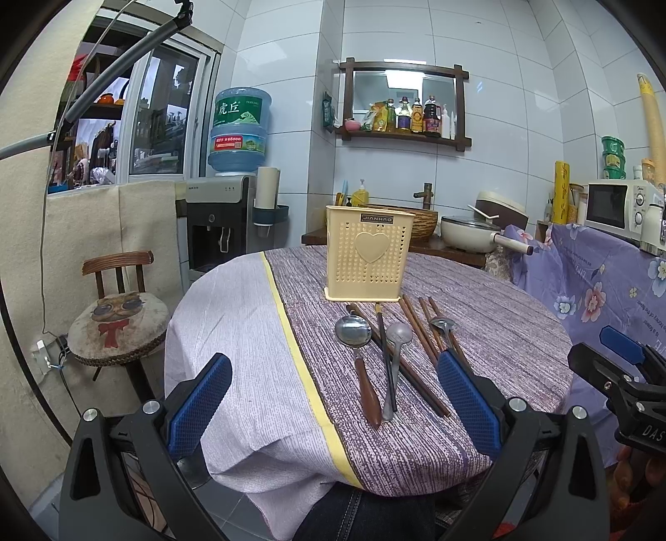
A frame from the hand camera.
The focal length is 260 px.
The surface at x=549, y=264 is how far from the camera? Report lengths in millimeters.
approximately 804 mm

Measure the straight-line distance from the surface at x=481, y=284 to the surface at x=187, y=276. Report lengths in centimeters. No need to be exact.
approximately 115 cm

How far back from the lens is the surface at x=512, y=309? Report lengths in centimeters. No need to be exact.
approximately 42 cm

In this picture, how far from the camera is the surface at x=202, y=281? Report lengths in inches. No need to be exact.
approximately 18 in

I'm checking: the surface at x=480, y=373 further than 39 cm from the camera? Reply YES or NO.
NO

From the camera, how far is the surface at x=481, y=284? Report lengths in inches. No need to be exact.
approximately 22 in

